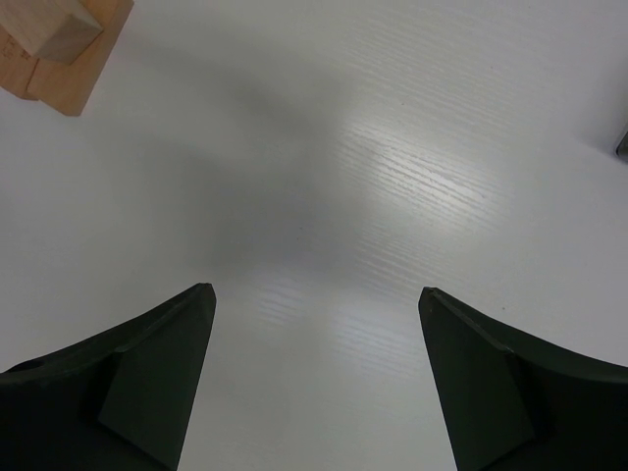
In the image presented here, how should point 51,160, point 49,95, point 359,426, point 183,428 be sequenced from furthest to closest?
point 359,426 > point 51,160 > point 49,95 > point 183,428

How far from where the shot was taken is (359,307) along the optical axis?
26.4 cm

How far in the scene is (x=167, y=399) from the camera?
0.106 metres

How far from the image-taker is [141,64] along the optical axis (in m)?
0.224

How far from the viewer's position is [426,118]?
0.758ft

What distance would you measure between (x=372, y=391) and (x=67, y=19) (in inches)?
11.20

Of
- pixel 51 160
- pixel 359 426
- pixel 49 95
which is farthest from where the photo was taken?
pixel 359 426

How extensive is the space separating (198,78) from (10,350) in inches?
9.22

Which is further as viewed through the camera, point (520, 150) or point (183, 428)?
point (520, 150)

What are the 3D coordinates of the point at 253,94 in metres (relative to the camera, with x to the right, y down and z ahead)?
(-0.040, -0.086, 0.228)

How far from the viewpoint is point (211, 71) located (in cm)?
22.5

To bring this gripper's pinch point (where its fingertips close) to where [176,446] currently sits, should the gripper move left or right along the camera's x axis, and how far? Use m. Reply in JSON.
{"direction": "left", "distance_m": 0.040}

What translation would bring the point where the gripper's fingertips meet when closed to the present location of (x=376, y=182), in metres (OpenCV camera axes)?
(0.037, -0.058, 0.092)

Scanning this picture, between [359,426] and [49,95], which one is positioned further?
[359,426]

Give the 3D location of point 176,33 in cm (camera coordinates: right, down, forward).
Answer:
(-8.3, -11.8, 21.9)

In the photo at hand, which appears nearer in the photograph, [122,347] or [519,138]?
[122,347]

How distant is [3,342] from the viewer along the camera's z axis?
270mm

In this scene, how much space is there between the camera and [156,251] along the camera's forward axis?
0.254 meters

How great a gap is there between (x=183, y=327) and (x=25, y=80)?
19.5 centimetres

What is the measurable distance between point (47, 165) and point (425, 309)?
0.793 feet

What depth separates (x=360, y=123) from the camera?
0.761ft

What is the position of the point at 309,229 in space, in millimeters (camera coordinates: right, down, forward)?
(-7, -7, 249)

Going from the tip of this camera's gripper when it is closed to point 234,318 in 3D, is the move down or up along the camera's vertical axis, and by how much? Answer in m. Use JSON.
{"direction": "down", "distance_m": 0.032}

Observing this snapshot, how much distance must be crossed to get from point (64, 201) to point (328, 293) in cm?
18.1

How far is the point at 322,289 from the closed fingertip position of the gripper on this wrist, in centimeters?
11.2

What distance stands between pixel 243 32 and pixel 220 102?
0.041 metres

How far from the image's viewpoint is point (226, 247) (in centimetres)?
25.3
